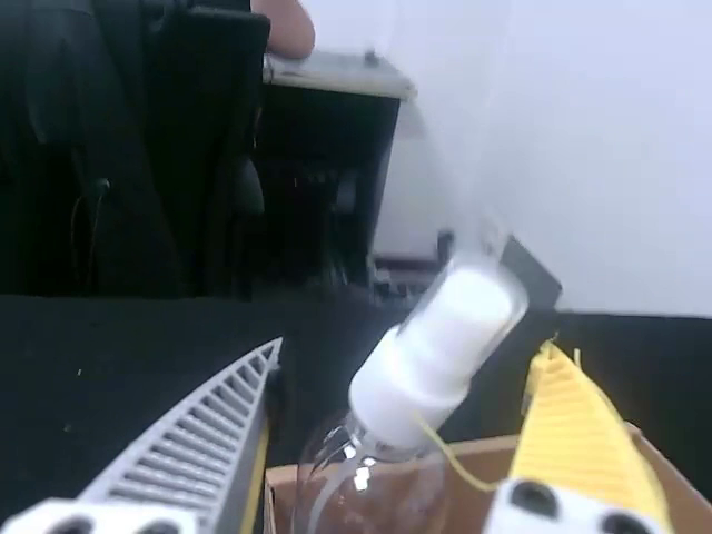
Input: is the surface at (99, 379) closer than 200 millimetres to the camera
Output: No
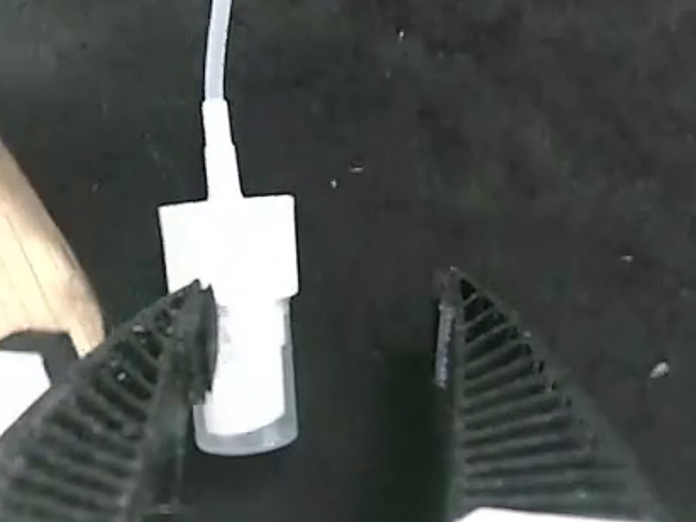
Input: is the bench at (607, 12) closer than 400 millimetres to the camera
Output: Yes
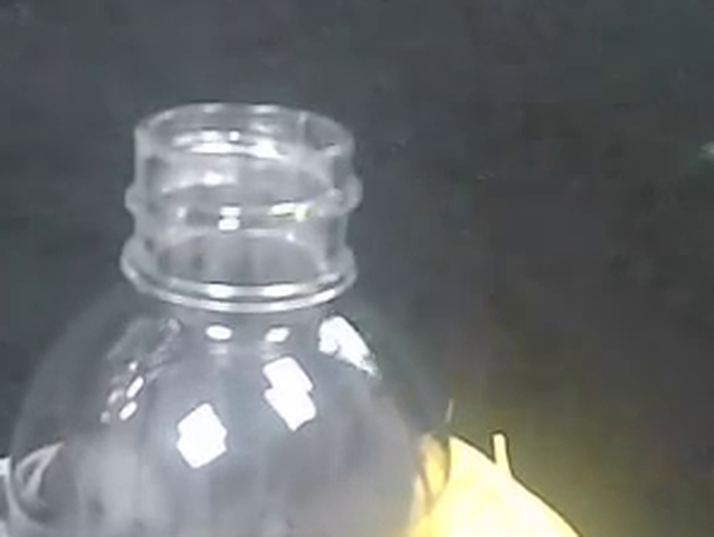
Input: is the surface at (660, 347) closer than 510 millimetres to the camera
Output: Yes
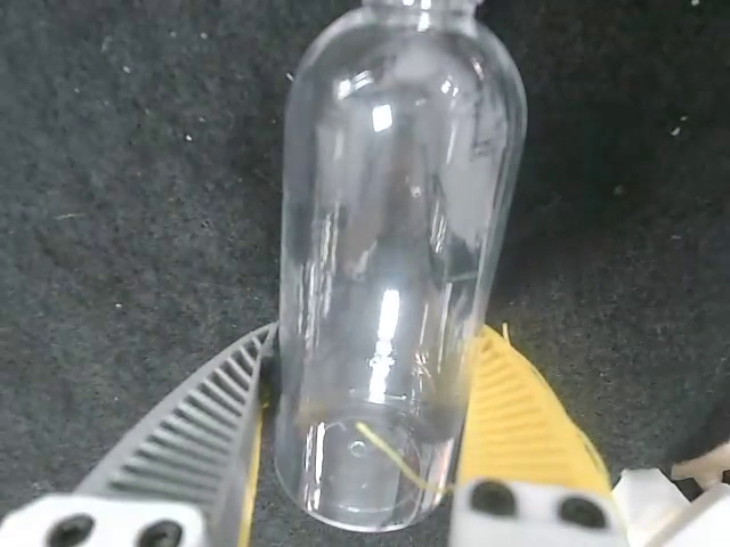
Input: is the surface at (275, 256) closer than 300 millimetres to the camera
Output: Yes
